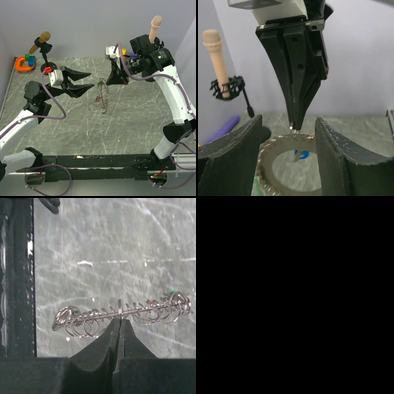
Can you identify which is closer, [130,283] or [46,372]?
[46,372]

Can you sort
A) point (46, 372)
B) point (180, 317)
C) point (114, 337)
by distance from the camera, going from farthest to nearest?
1. point (180, 317)
2. point (114, 337)
3. point (46, 372)

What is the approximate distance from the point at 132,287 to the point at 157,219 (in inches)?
6.55

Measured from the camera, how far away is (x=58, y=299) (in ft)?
1.587

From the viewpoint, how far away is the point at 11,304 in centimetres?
49.7

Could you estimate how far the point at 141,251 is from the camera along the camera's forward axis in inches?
17.97

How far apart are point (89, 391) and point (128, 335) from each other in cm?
5.7

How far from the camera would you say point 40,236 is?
0.495m

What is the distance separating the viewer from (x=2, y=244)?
50.3 centimetres

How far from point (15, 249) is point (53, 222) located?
10.6 cm

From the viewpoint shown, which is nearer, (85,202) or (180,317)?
(180,317)

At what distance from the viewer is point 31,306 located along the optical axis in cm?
49.2

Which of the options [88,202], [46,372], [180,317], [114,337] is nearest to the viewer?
[46,372]

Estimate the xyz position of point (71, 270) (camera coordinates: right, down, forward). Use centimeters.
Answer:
(-5.7, -5.7, 48.1)

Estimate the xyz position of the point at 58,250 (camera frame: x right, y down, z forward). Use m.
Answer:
(-0.089, -0.105, 0.487)

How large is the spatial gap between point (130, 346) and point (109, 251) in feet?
1.304

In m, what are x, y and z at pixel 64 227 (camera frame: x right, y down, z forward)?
(-0.076, -0.157, 0.486)

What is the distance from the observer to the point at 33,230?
498mm

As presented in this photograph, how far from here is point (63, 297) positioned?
0.482 m

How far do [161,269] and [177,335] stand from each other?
0.153 meters

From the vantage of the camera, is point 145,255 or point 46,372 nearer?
point 46,372

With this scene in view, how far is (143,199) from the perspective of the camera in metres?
0.459

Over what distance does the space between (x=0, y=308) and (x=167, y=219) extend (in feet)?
1.423
